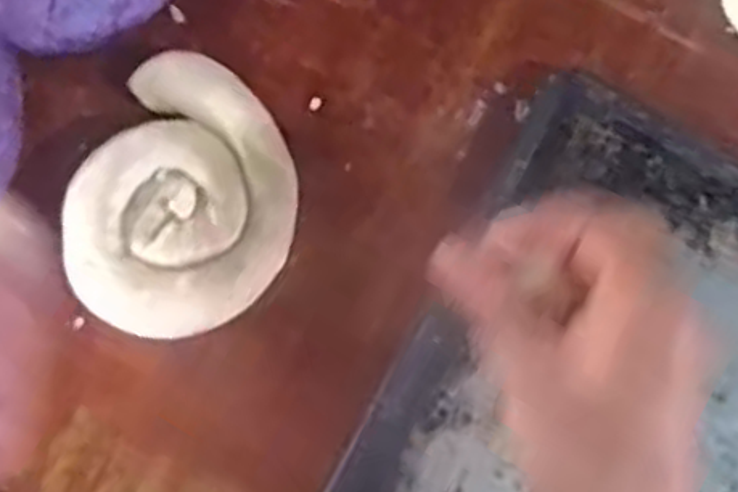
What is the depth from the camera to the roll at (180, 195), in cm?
51.5
